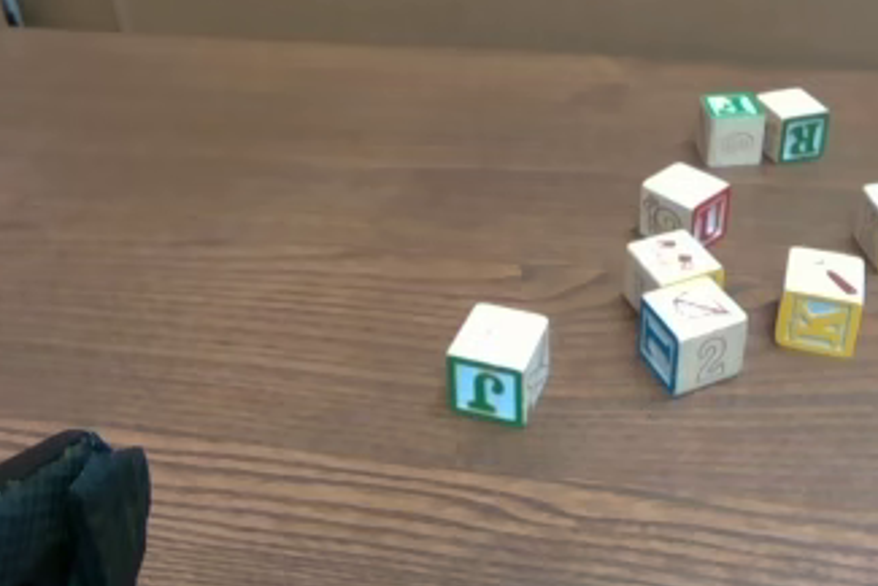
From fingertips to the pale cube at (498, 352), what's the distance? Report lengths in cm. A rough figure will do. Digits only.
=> 22
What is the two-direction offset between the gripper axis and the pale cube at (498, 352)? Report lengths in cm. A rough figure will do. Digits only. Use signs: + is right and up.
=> -2, -12
